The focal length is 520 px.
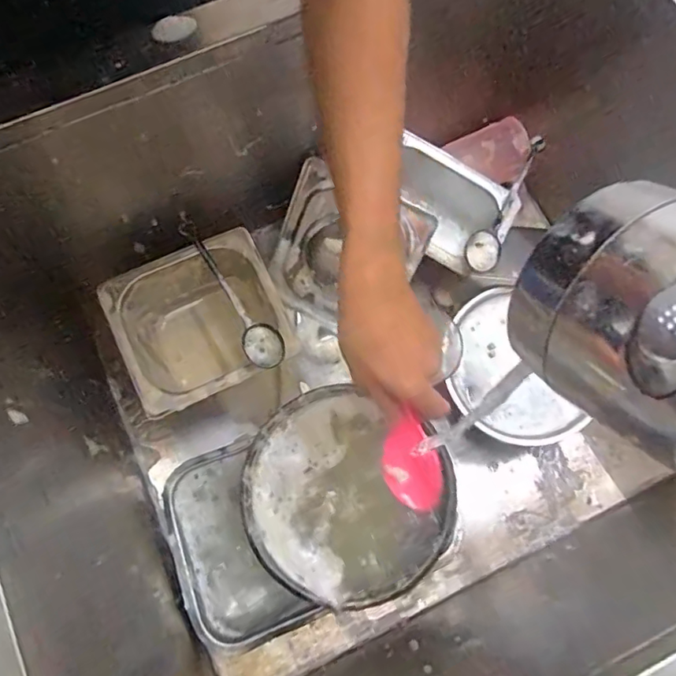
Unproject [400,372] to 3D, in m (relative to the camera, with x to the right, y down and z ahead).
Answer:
(0.050, 0.028, 0.419)

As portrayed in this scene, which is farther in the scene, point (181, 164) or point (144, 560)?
point (181, 164)

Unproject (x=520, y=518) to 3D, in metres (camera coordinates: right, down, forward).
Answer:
(0.213, 0.211, 0.609)

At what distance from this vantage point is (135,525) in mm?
559

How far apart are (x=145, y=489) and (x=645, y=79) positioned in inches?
26.38

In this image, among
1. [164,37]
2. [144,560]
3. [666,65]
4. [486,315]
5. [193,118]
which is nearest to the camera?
[164,37]

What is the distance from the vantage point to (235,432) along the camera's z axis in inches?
25.16

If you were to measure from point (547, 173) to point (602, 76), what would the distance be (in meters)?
0.14

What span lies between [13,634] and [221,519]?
292 millimetres

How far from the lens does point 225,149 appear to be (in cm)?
69.4

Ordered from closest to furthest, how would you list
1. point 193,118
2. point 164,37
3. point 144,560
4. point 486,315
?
1. point 164,37
2. point 144,560
3. point 486,315
4. point 193,118

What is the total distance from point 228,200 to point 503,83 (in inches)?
14.81

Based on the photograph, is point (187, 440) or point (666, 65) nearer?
point (666, 65)

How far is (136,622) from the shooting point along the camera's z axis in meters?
0.47

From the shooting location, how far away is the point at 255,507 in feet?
1.80

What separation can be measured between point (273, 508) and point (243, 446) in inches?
3.39

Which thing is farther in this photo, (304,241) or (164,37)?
(304,241)

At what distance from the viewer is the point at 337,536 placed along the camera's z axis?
553mm

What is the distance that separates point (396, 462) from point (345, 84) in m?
0.34

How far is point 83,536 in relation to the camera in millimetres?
461

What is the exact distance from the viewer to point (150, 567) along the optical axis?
1.799 ft

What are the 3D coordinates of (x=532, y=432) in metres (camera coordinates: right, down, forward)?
(0.210, 0.103, 0.565)

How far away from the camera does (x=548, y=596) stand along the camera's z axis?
1.846 feet
